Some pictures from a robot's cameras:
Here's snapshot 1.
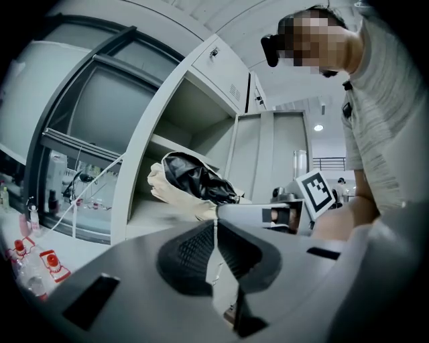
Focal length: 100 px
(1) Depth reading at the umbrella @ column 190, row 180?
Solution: 14.1 cm.
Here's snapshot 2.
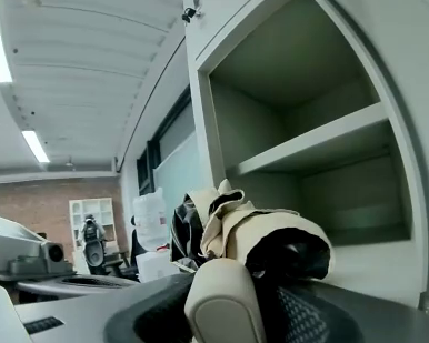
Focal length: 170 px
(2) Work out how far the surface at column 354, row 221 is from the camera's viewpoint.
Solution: 36.6 cm.
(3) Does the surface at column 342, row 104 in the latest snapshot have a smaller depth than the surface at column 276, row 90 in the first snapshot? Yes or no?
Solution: Yes.
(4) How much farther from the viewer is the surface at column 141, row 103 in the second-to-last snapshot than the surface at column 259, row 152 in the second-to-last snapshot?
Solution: 40.9 cm.
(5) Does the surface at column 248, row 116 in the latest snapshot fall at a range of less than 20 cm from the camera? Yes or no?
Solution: No.
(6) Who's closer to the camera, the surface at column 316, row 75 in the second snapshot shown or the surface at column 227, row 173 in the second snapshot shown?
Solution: The surface at column 227, row 173 in the second snapshot shown.
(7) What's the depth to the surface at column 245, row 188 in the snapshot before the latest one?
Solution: 29.0 cm.
